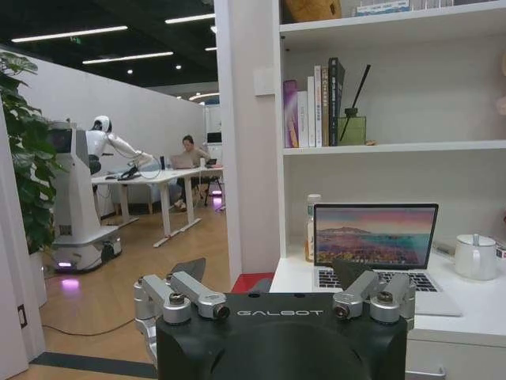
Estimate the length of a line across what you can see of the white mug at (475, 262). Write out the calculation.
True span ≈ 11.7 cm
Edge pixels: (475, 234), (475, 279)
Apparent span = 279 - 234 = 45 px
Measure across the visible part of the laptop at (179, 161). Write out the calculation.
True span ≈ 34.4 cm
Edge pixels: (171, 161), (192, 161)
Apparent span = 192 - 171 = 21 px
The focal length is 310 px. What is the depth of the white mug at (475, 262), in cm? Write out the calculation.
Depth = focal length × true span / apparent span = 310 × 11.7 / 45 = 80.6 cm
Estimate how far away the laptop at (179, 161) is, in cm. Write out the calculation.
Depth = focal length × true span / apparent span = 310 × 34.4 / 21 = 507.8 cm
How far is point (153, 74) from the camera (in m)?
6.755
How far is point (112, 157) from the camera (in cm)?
451.8
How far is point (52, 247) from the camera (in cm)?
270.4
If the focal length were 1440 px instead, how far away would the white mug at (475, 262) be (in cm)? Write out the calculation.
Depth = focal length × true span / apparent span = 1440 × 11.7 / 45 = 374.4 cm
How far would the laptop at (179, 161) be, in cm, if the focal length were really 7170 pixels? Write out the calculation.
Depth = focal length × true span / apparent span = 7170 × 34.4 / 21 = 11745.1 cm
